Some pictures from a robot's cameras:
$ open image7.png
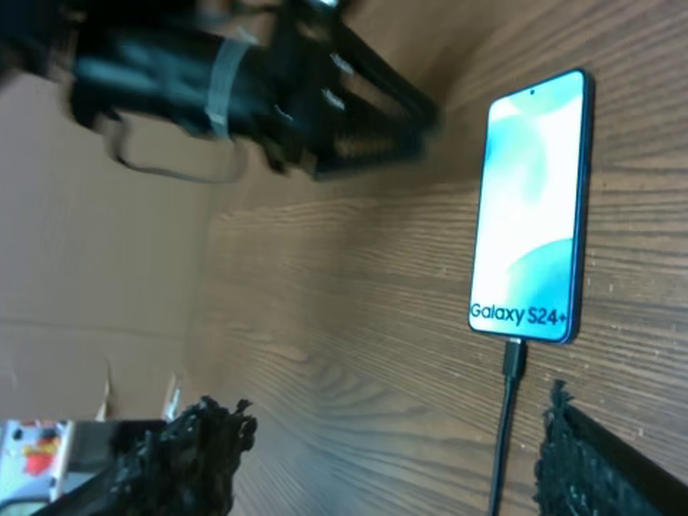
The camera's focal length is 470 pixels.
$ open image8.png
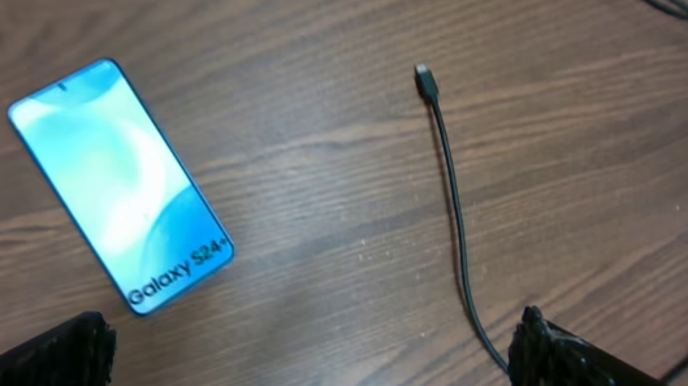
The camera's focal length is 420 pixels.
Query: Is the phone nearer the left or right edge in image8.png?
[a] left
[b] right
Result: [a]
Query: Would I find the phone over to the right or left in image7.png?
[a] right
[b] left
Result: [a]
